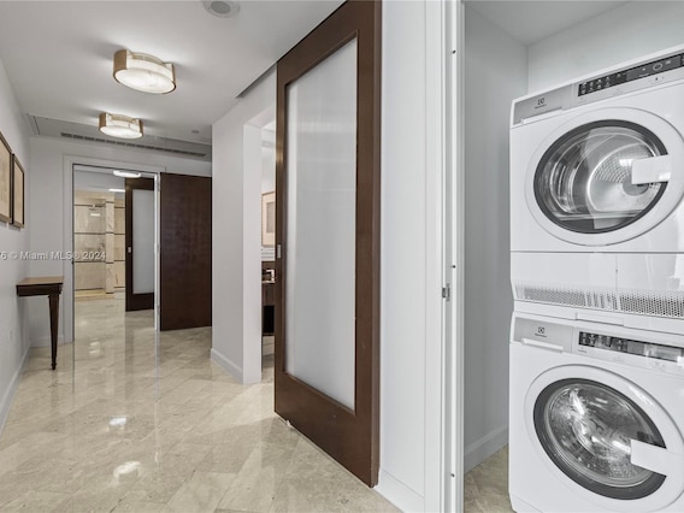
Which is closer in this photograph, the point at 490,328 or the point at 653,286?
the point at 653,286

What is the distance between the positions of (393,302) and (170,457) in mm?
1445

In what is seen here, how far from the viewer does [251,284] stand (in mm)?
3430

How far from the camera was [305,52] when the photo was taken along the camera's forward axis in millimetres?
2388

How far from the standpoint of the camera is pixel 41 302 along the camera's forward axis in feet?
14.9

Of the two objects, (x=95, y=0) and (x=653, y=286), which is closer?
(x=653, y=286)

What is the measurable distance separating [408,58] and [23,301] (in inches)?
164

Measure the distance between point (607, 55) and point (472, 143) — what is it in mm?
826

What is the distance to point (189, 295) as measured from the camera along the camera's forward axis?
5.56 metres

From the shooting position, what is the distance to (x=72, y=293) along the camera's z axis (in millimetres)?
4798

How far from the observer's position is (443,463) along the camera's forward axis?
1.59m

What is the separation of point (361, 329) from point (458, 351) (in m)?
0.48

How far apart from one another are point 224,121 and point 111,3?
1.74 metres

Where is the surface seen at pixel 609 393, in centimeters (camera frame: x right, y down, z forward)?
(93, 48, 143)

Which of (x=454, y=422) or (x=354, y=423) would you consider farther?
(x=354, y=423)

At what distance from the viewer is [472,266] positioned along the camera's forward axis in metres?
2.12

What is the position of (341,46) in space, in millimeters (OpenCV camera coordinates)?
(-4, -1089, 2119)

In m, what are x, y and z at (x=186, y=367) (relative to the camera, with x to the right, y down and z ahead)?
(-1.44, 1.03, 3.75)

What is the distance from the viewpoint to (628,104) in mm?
1377

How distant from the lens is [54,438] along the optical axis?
2332mm

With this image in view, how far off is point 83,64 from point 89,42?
0.38 m

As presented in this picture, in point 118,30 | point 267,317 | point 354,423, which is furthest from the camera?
point 267,317

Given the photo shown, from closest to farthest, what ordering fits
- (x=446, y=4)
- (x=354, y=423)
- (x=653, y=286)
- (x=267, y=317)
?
(x=653, y=286) < (x=446, y=4) < (x=354, y=423) < (x=267, y=317)
